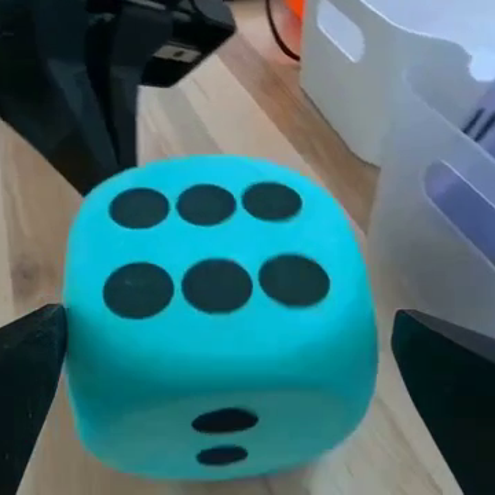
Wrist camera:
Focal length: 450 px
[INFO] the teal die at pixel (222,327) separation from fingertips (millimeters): 12
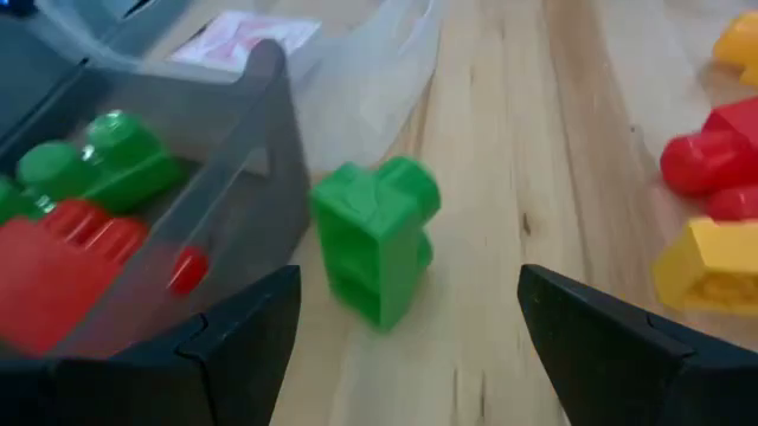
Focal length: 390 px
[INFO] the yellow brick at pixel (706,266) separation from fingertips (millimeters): 98
